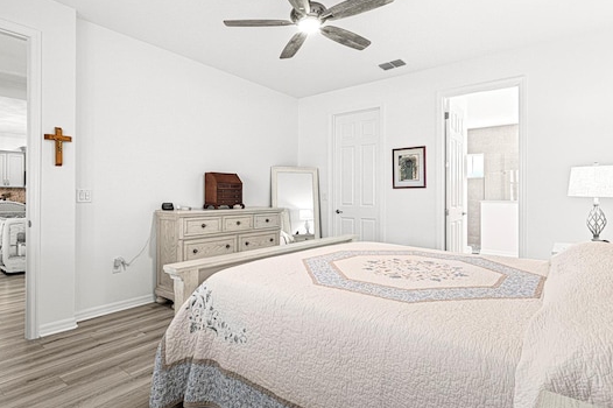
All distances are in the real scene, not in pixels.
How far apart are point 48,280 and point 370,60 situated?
12.1ft

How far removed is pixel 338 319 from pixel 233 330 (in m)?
0.54

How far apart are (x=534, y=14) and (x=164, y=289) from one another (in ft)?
13.5

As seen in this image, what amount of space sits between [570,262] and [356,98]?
12.4ft

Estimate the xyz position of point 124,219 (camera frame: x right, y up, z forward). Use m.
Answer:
(-1.76, -0.15, 3.30)

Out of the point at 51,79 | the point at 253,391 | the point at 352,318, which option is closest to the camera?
the point at 352,318

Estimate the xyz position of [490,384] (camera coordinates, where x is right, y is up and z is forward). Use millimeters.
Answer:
(491, -482, 964)

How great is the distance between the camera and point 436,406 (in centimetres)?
104

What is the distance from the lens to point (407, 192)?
14.5 feet

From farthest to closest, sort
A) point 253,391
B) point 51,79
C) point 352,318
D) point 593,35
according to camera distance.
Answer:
1. point 593,35
2. point 51,79
3. point 253,391
4. point 352,318

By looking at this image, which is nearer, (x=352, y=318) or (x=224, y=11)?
(x=352, y=318)

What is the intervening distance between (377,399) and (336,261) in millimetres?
975

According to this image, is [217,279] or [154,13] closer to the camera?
[217,279]

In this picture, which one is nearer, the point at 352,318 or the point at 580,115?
the point at 352,318

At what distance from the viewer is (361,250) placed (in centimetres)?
247

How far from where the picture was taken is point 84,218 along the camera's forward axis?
302cm

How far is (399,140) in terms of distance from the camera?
447cm

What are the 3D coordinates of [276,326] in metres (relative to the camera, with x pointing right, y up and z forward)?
(-0.12, -0.50, 1.42)

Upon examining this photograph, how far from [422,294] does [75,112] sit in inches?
118

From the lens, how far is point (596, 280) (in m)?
1.14

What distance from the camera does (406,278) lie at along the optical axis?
1732mm

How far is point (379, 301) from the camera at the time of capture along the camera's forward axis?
1353 millimetres

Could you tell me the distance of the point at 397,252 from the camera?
2434mm
